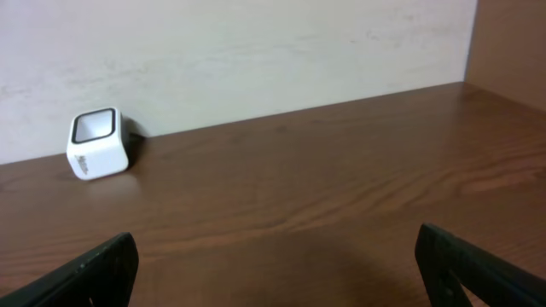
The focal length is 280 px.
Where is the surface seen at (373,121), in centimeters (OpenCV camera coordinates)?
(19.4, -5.8, 52.2)

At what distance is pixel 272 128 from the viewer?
1.806 ft

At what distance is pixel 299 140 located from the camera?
1.633ft

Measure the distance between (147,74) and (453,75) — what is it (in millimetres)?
646

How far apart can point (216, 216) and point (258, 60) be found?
1.050ft

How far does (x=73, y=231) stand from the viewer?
36.9 centimetres

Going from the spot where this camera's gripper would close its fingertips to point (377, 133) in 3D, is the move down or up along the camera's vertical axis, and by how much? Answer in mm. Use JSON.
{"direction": "up", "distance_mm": 68}

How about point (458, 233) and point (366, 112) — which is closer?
point (458, 233)

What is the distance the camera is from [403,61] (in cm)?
57.7

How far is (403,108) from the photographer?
550mm

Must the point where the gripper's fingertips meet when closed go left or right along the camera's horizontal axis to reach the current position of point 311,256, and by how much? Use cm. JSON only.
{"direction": "right", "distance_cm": 4.3}

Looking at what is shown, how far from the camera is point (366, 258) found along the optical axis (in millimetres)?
277

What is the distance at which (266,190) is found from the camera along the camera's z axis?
1.277ft

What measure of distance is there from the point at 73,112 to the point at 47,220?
0.24m

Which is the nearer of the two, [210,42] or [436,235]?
[436,235]

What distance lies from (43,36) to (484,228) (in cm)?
70.2

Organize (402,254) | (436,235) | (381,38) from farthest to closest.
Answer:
(381,38) → (402,254) → (436,235)

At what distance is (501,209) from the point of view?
306 mm

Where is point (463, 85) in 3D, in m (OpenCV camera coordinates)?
(0.428, -0.148, 0.608)

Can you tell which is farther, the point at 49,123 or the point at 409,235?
the point at 49,123

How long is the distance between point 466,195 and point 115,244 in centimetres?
37.7

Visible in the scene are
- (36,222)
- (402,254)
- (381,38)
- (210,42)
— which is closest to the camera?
(402,254)

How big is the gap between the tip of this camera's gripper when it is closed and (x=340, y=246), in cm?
22.3

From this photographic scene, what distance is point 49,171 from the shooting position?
52.2 centimetres

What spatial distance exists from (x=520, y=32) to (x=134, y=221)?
0.70 m

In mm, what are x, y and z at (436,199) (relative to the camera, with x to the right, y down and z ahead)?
(200, 58, 332)

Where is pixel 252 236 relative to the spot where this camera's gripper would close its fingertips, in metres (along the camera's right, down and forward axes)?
(-0.020, 0.063, 0.226)
